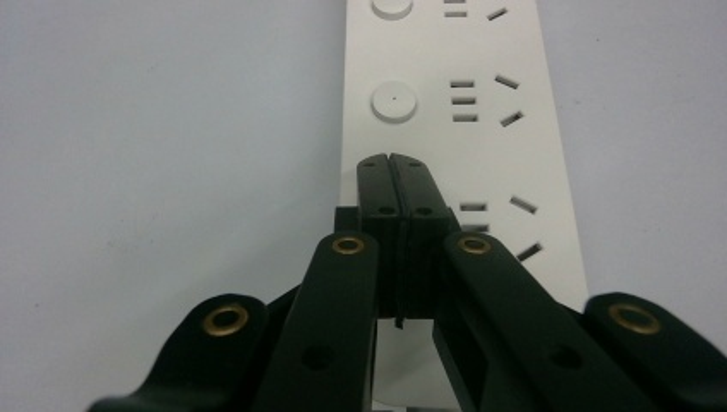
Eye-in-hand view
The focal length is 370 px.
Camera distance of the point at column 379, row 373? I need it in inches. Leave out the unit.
3.6
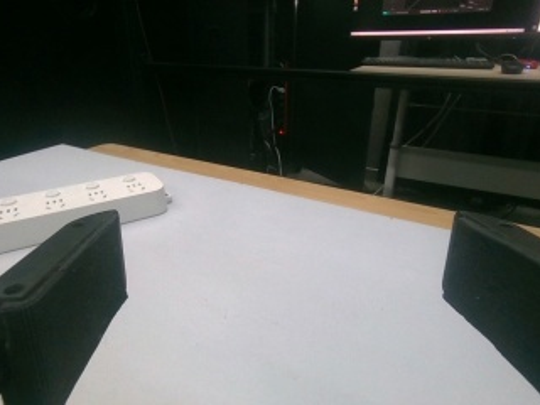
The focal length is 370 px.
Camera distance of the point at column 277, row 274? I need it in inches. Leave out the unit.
12.5
